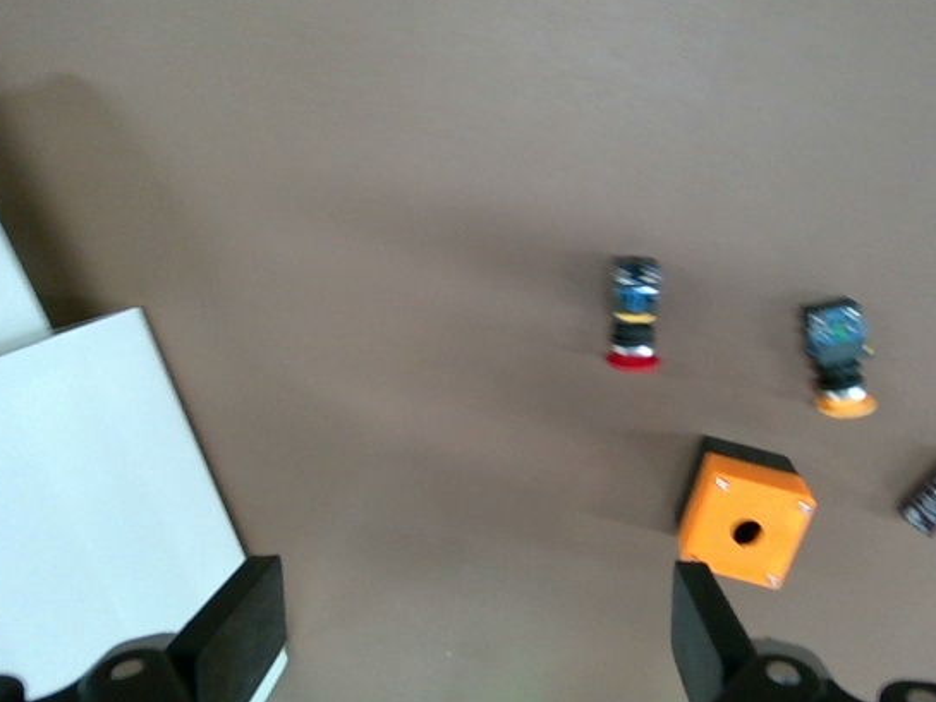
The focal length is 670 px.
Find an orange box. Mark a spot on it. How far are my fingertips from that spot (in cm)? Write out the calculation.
Where the fingertips would meet: at (484, 577), depth ~ 16.4 cm
Orange box: at (751, 505), depth ~ 46.5 cm
Ahead = object depth - fingertip depth = 46.5 - 16.4 = 30.1 cm
Right of the fingertips ~ 16.8 cm
Down from the fingertips ~ 6.0 cm
Total distance = sqrt(ahead**2 + right**2 + down**2) = sqrt(30.1**2 + 16.8**2 + 6.0**2) = 35.0 cm
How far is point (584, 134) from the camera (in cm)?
45.7
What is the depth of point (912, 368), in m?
0.484
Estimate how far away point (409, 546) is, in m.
0.577
